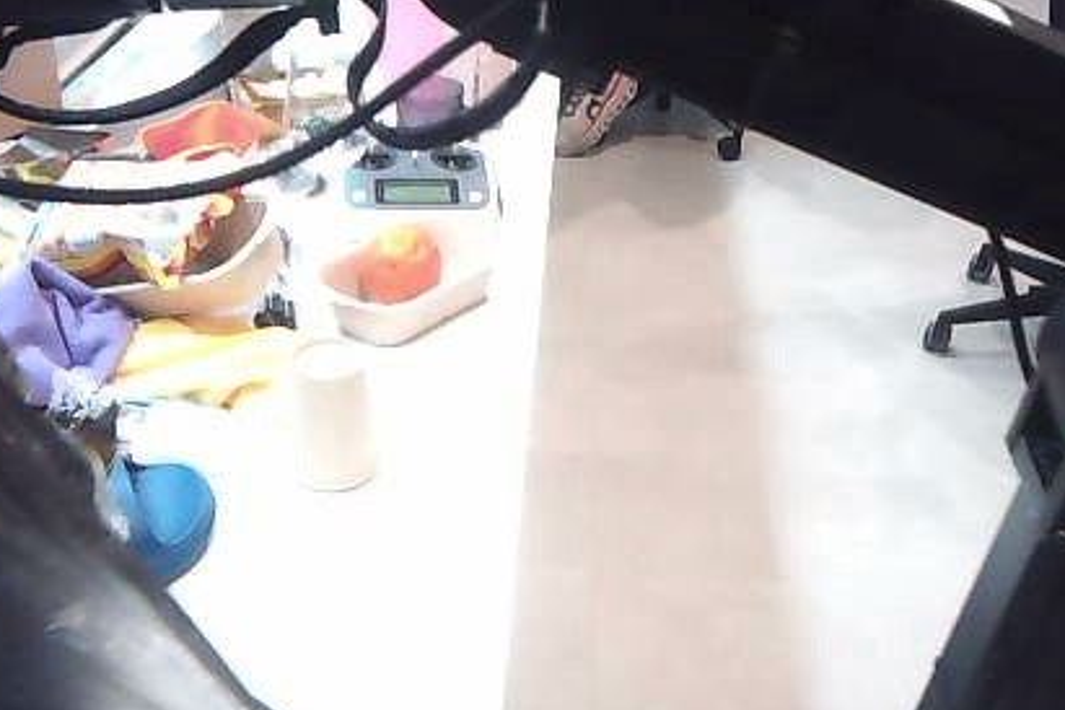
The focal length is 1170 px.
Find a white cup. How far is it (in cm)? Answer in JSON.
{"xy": [332, 418], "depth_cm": 85.0}
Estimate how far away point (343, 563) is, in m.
0.82
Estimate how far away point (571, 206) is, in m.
3.13
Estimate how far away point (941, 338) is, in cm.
257.8
